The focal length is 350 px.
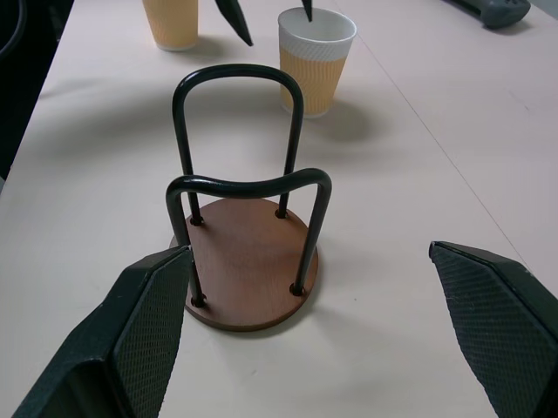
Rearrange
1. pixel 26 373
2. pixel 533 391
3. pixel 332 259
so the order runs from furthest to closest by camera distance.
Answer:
pixel 332 259
pixel 26 373
pixel 533 391

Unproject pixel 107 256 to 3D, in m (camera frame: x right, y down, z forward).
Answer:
(-0.117, 0.033, 0.238)

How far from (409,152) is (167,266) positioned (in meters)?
0.306

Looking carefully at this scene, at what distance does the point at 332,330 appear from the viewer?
0.216 m

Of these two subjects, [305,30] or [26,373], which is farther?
[305,30]

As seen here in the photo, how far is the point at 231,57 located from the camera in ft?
1.392

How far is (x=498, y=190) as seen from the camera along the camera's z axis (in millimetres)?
313

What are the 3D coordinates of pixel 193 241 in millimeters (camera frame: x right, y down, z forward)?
(-57, 23, 240)

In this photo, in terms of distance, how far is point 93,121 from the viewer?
32.9 cm

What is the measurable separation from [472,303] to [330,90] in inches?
11.69

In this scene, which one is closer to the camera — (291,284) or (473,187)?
(291,284)

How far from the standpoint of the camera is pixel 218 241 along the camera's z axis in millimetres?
241

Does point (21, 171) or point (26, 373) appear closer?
point (26, 373)

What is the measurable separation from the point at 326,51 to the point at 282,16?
0.179ft

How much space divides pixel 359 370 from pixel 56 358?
183mm

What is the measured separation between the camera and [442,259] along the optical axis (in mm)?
97

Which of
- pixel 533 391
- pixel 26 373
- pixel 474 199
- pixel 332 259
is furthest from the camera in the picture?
pixel 474 199

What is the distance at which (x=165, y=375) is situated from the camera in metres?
0.077

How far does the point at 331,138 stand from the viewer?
0.340m

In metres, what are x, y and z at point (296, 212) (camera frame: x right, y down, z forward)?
(0.017, 0.002, 0.277)

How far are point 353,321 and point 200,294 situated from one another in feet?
0.323

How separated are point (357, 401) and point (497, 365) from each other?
14.0cm

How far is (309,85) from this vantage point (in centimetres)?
33.5
